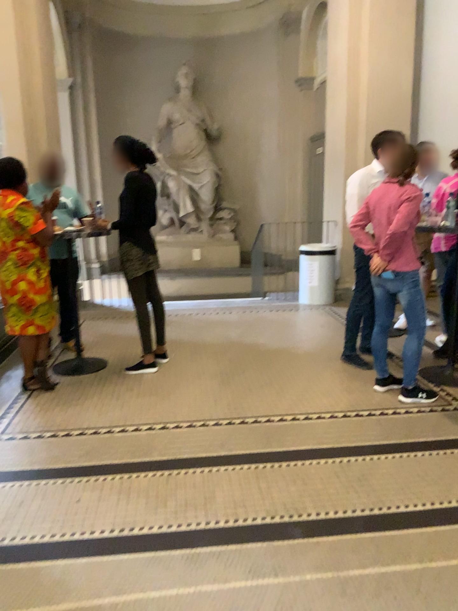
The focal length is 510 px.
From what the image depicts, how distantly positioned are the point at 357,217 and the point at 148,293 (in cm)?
166

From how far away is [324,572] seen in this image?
187 centimetres

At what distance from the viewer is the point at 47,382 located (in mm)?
3777

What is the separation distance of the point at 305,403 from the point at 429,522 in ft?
4.26

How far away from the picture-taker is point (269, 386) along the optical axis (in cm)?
369

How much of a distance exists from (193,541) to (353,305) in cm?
223

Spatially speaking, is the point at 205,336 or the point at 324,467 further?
the point at 205,336

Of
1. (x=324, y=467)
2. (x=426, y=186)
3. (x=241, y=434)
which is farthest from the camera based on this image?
(x=426, y=186)

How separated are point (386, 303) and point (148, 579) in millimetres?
2301

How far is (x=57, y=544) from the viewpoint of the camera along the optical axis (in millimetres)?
2049

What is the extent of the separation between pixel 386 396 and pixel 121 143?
102 inches

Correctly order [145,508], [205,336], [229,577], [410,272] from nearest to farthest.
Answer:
[229,577], [145,508], [410,272], [205,336]

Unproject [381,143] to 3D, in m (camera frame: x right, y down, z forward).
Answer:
(1.14, -1.20, 3.81)

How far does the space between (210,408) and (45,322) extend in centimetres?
132

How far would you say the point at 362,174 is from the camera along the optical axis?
3.74 m

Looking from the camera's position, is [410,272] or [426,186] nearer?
[410,272]

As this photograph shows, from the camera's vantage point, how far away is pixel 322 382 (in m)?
3.76

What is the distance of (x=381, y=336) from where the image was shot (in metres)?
3.47

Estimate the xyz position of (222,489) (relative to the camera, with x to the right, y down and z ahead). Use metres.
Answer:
(-0.04, 0.88, 2.42)

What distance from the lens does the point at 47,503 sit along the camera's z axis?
232cm

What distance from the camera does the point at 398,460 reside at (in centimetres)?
263

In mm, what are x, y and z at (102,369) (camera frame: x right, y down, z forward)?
(-1032, 536, 4113)

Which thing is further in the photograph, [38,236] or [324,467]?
[38,236]
